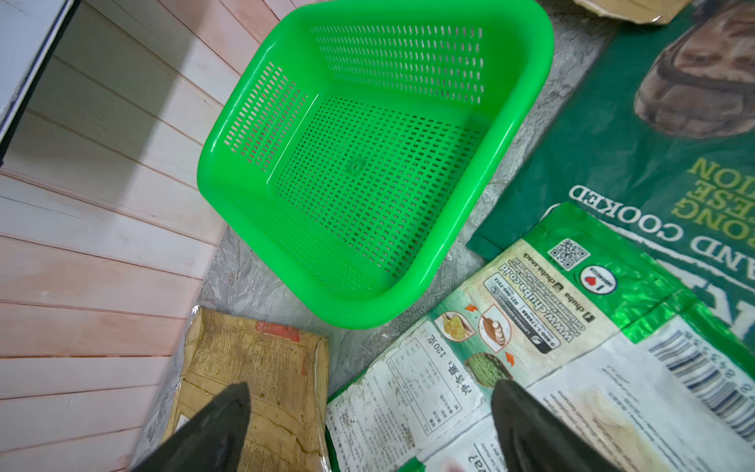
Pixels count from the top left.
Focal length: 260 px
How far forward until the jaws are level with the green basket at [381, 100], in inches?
About 12.9 in.
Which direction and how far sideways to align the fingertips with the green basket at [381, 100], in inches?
Just about 0.5 in right.
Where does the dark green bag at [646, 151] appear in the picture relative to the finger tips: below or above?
In the picture, the dark green bag at [646, 151] is above the finger tips.
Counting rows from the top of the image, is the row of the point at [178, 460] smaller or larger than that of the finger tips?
The row number is larger for the point at [178, 460].
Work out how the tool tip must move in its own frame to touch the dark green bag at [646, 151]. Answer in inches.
Move the gripper 7.9 in right, 2.2 in up and 5.4 in forward.
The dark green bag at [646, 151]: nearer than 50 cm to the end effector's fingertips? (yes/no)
yes
